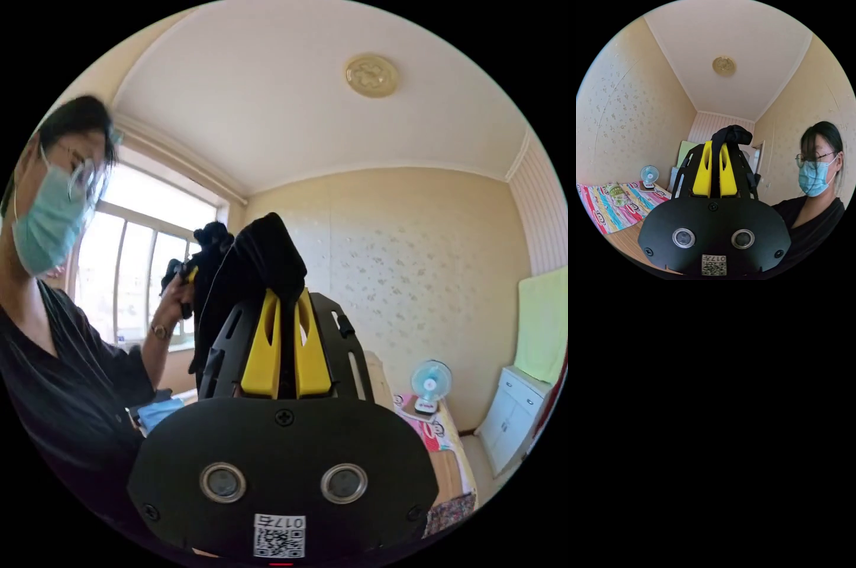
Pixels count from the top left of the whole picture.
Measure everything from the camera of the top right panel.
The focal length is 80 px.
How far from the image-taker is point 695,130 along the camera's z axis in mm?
3535

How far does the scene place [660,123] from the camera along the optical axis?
6.190ft

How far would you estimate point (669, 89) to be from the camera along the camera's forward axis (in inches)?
71.09

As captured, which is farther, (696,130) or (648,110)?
(696,130)

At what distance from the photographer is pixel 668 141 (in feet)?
7.784

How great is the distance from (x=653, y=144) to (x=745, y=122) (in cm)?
344.4

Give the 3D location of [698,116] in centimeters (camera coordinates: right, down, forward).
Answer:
(-87.8, -122.5, 364.7)

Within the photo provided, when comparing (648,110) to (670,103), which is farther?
(670,103)

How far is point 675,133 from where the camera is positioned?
102.79 inches

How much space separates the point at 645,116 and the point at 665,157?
1.447m

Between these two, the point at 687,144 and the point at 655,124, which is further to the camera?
the point at 687,144

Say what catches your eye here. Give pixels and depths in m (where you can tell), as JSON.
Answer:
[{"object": "person", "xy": [818, 186]}, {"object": "small fan", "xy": [649, 175], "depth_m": 1.375}, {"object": "bed", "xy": [619, 204]}, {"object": "black pants", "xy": [730, 135]}]

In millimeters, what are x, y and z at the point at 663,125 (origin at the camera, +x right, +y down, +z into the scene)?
(-1547, -509, 2045)

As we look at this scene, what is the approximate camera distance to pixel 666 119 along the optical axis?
2093 mm

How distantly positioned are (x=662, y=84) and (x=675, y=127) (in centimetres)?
144.7

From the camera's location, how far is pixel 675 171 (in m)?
2.801

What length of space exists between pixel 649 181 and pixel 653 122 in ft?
4.639

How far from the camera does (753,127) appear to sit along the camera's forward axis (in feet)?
10.903
